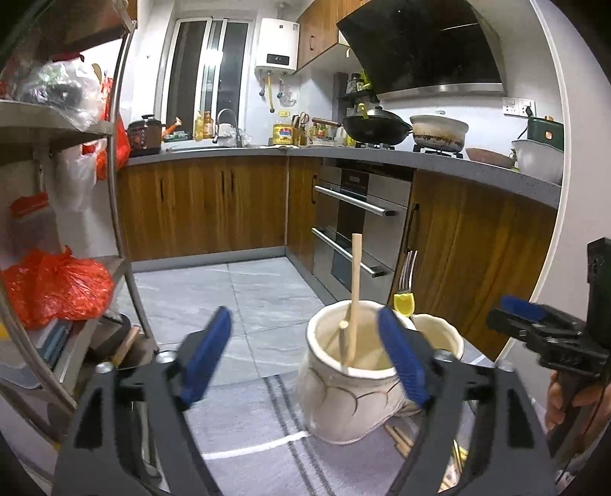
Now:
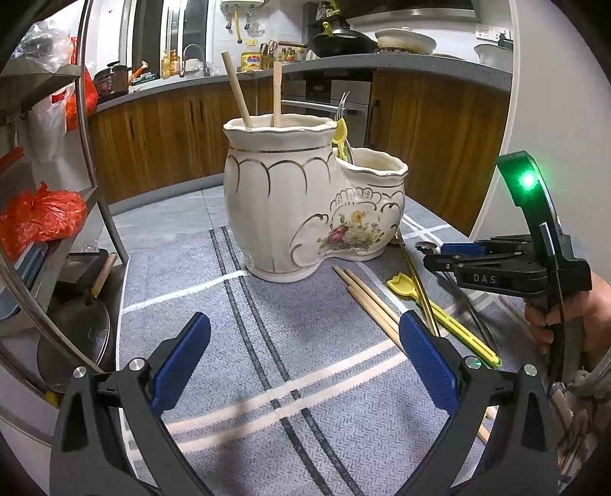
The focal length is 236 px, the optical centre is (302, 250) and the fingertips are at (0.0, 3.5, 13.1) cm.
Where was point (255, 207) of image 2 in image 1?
[339, 418]
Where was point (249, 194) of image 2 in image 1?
[335, 409]
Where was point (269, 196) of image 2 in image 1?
[353, 415]
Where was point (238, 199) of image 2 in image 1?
[322, 409]
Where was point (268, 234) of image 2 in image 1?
[344, 428]
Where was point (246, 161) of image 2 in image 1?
[336, 388]
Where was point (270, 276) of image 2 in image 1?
[332, 441]
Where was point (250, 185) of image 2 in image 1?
[337, 405]
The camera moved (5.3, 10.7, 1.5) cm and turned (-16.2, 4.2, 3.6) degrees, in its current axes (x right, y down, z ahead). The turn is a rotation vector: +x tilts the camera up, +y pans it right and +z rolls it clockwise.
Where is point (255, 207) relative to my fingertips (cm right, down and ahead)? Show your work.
In image 1: (339, 418)
Lens distortion: too large to triangulate
Depth by eye ~ 15.4 cm
Right of the camera ~ -3.2 cm
Down from the camera ~ -2.9 cm
From the fingertips = (right, down, depth) - fingertips = (-3.2, -2.9, 15.4) - (0.0, 3.5, 13.1) = (-3.2, -6.4, 2.3) cm
Between the fingers? no
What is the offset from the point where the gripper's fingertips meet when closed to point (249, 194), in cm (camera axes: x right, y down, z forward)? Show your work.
In image 1: (335, 409)
Lens distortion: too large to triangulate
Depth by eye ~ 15.1 cm
Right of the camera ~ -3.6 cm
Down from the camera ~ -3.7 cm
From the fingertips = (right, down, depth) - fingertips = (-3.6, -3.7, 15.1) - (0.0, 3.5, 13.1) = (-3.6, -7.2, 2.0) cm
Between the fingers? no
